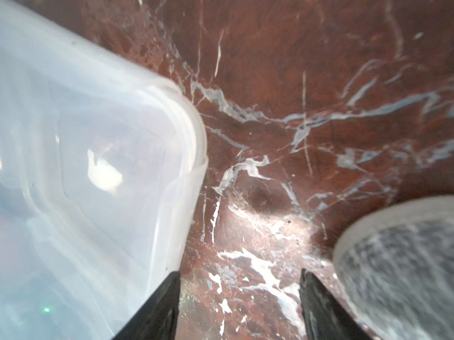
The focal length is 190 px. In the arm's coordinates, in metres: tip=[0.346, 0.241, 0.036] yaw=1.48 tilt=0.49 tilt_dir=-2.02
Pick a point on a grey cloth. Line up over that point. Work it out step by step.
Grey cloth: pixel (426, 260)
Going straight down, the gripper lands at: (261, 244)
Error right in the image ≈ 0.068 m
Error up in the image ≈ 0.028 m (measured parallel to the ground, though from here the point appears below the landing spot)
Image right, in the arm's axes = (cos(yaw), sin(yaw)) = (cos(1.48), sin(1.48)) = (0.091, 0.996)
Image up, in the arm's axes = (-sin(yaw), cos(yaw)) = (-0.996, 0.091)
Move = error right × image right + error up × image up = 0.068 × (0.091, 0.996) + 0.028 × (-0.996, 0.091) = (-0.022, 0.070) m
New position = tip + move = (0.346, 0.241) + (-0.022, 0.070) = (0.324, 0.311) m
Distance to move = √((-0.022)² + 0.070²) = 0.073 m
Lined up before the move (within 0.02 m)? 0.073 ≥ 0.02, so no
